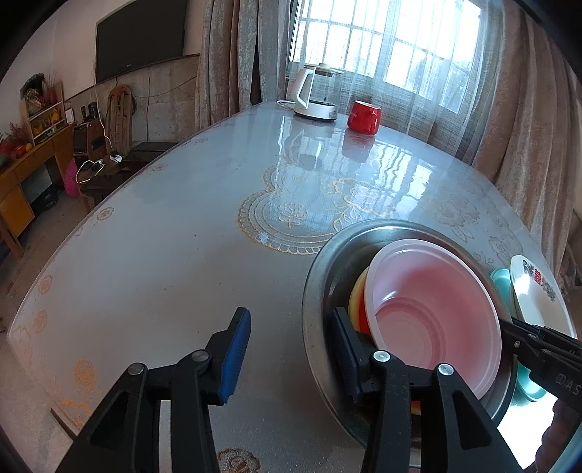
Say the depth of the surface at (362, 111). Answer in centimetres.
48.1 cm

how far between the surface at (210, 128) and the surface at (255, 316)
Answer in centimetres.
45.4 cm

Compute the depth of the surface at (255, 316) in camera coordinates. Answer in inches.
6.0 in

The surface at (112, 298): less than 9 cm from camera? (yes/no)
No

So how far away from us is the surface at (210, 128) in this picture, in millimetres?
425 mm

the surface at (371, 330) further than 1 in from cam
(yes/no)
Yes

